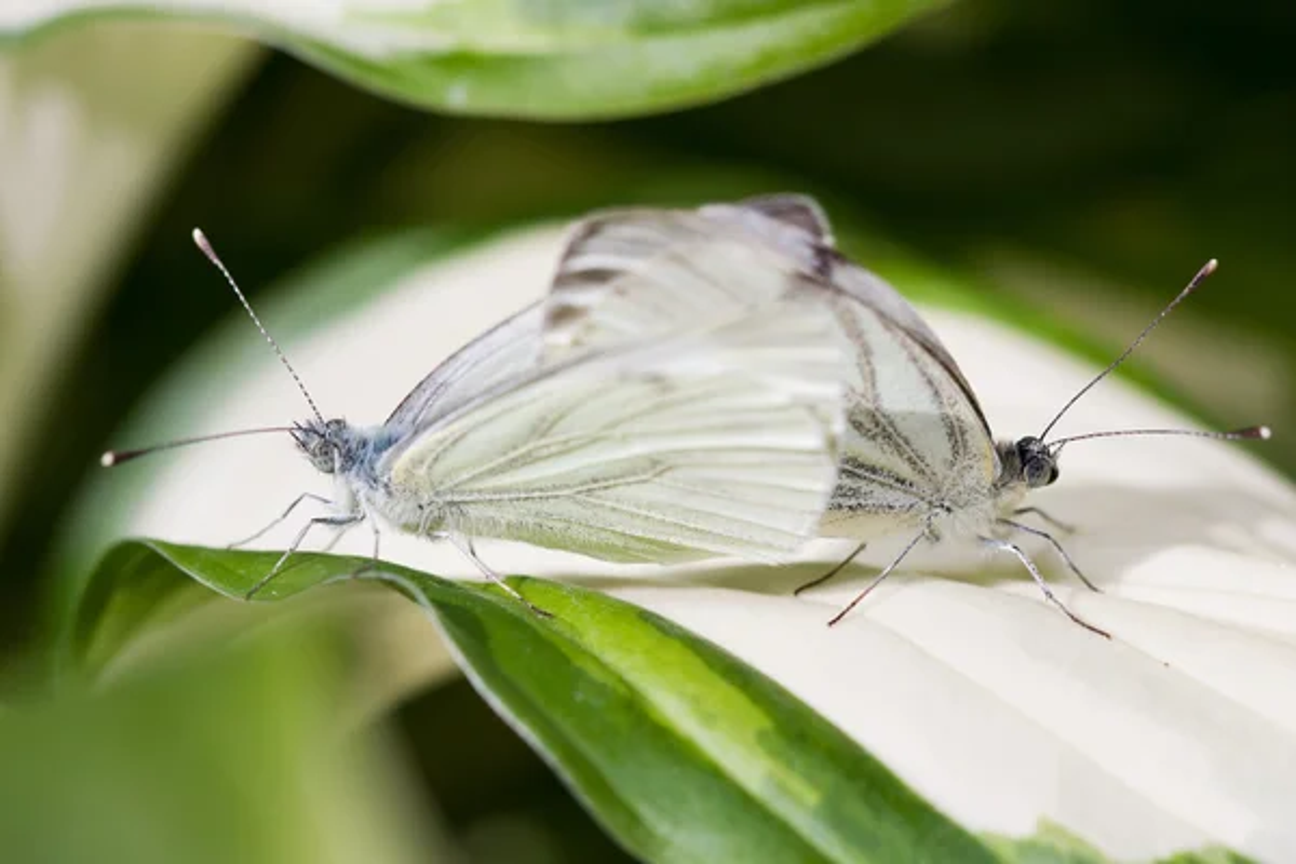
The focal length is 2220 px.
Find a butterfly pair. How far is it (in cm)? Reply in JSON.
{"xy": [692, 411], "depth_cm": 9.8}
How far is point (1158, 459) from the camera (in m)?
0.109
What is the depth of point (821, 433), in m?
0.094
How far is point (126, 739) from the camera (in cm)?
7.4
